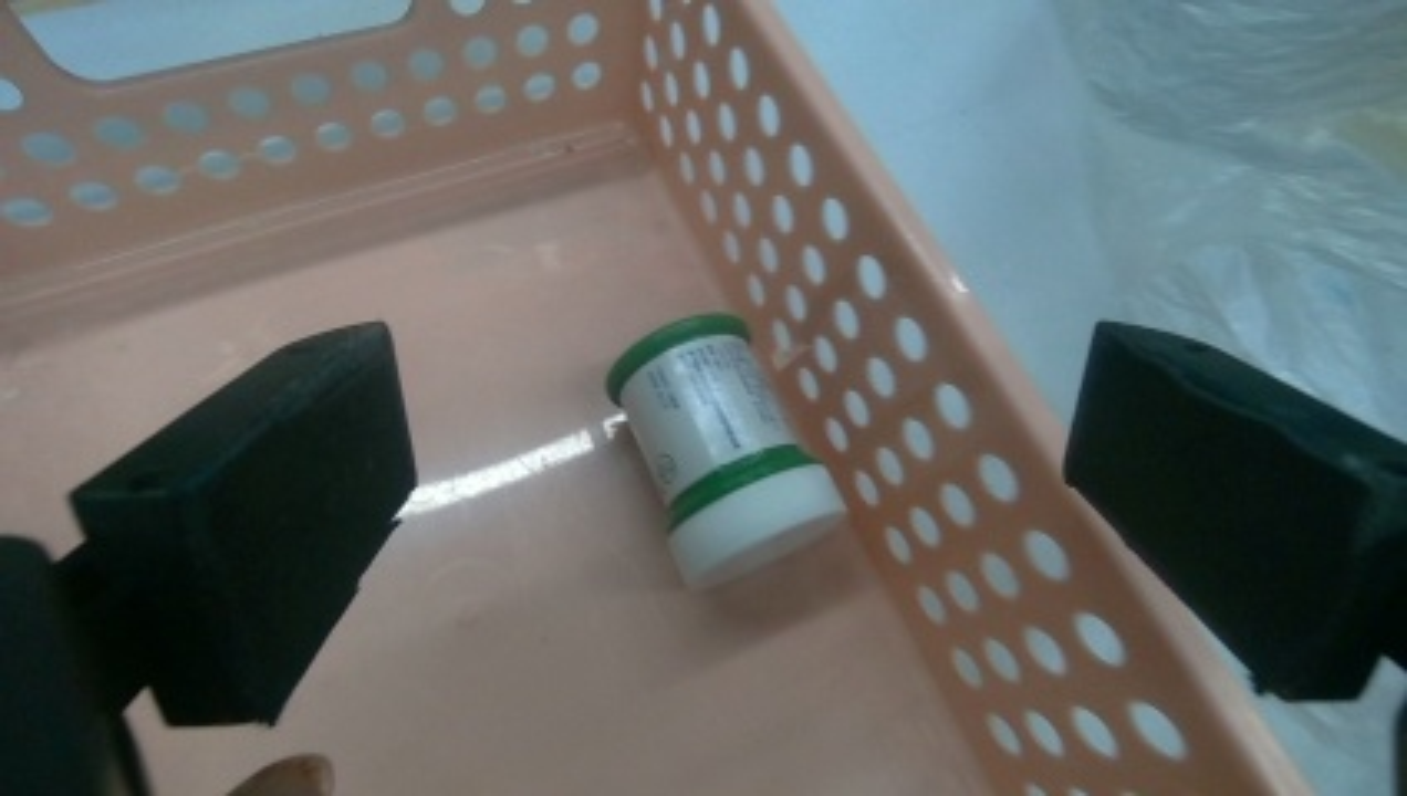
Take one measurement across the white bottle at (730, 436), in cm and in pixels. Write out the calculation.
True size ≈ 3.4 cm
Endpoints: (652, 476), (780, 412)
Size in pixels = √((780 − 652)² + (476 − 412)²) = 143 px
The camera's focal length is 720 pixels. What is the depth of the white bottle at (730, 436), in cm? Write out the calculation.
Depth = focal length × true size ÷ size in pixels = 720 × 3.4 ÷ 143 = 17.1 cm
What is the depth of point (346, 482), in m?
0.076
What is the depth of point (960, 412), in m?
0.131
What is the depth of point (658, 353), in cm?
16.4
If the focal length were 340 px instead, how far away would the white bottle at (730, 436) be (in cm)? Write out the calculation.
Depth = focal length × true size ÷ size in pixels = 340 × 3.4 ÷ 143 = 8.1 cm
